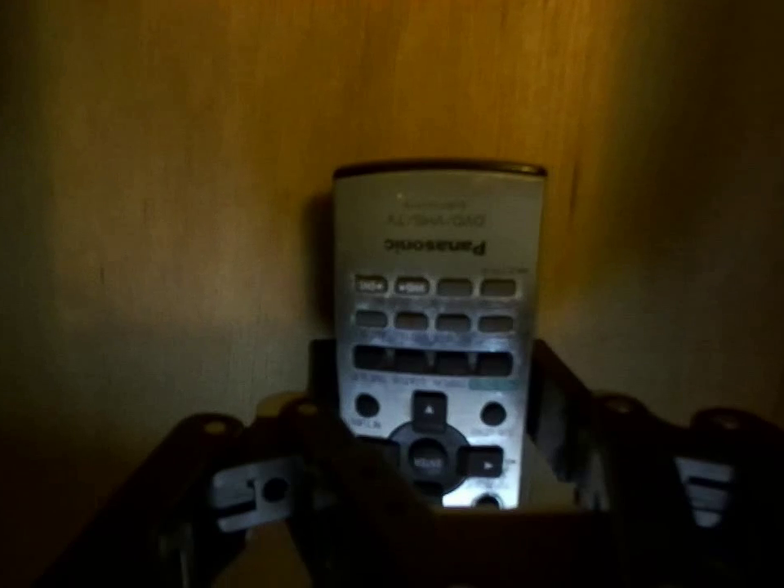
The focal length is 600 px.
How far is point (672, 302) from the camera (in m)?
0.167
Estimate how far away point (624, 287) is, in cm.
16.9
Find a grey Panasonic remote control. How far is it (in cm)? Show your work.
Position in the image: (438, 219)
Endpoints: (336, 330), (533, 335)
Size in the image = sqrt((533 - 336)^2 + (335 - 330)^2) = 197 px
Real size ≈ 4.9 cm
Depth = focal length * real size / size in the image = 600 * 4.9 / 197 = 14.9 cm
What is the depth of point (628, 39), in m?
0.156
